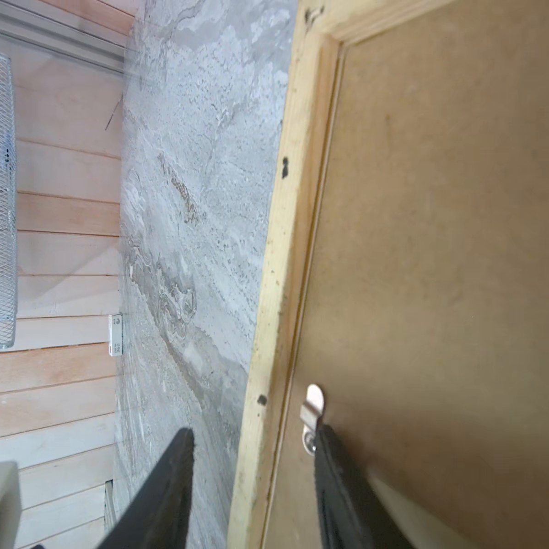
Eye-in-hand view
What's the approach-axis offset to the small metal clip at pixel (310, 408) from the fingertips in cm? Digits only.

1.1

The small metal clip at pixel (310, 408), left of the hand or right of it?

right

